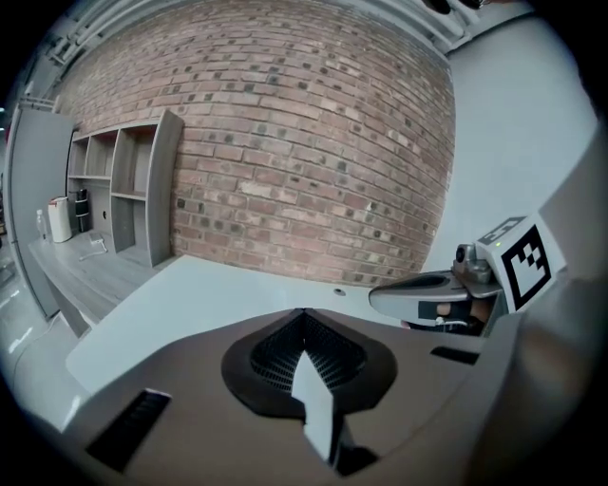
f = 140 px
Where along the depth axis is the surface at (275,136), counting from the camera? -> 45 cm
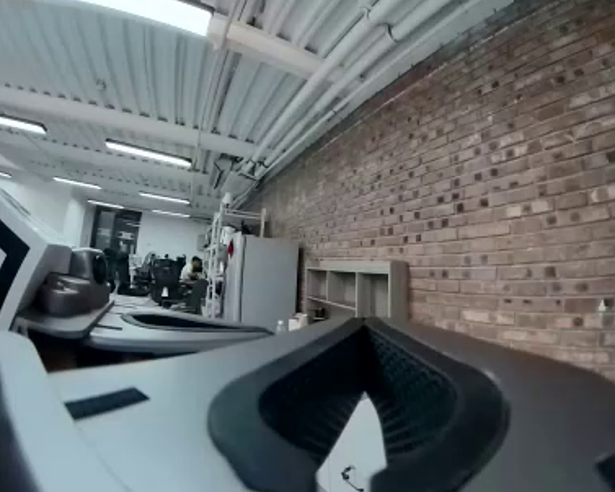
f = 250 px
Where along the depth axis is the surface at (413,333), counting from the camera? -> 10 cm
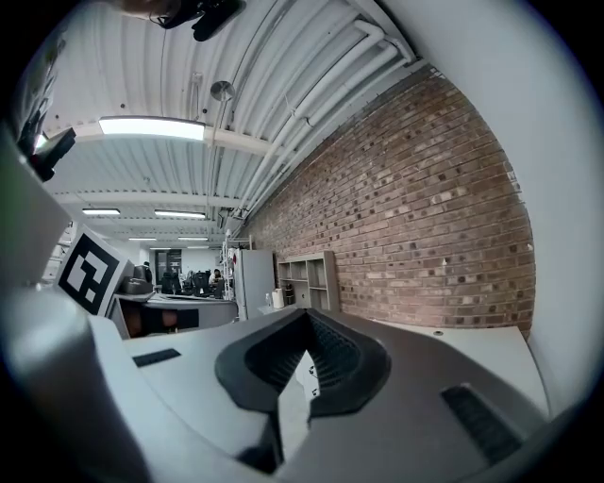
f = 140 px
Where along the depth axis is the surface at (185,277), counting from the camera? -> 387 cm
